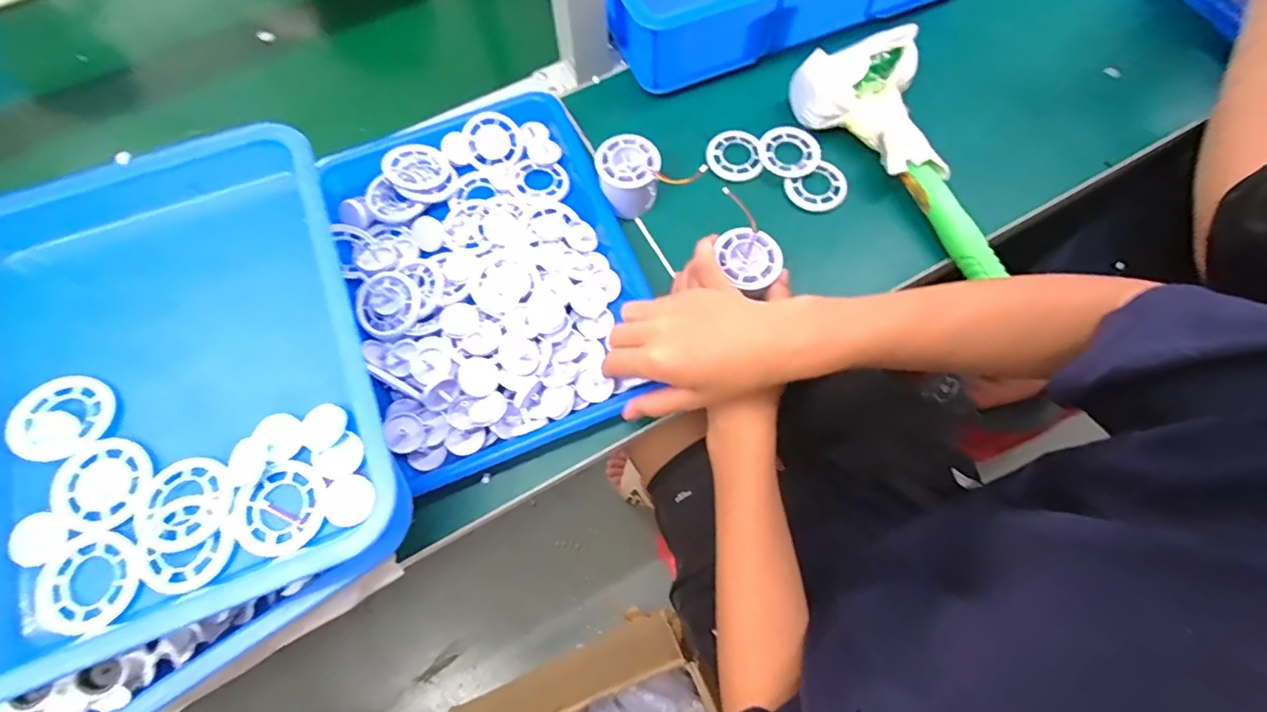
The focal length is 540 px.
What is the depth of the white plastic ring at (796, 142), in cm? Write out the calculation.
Edges: (758, 152), (821, 152)
True size ~ 6.1 cm
Size in pixels = 821 - 758 = 63 px
Depth = focal length * true size / size in pixels = 540 * 6.1 / 63 = 52.3 cm
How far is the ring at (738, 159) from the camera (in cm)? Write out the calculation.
Edges: (705, 157), (760, 157)
True size ~ 5.5 cm
Size in pixels = 760 - 705 = 55 px
Depth = focal length * true size / size in pixels = 540 * 5.5 / 55 = 54.0 cm
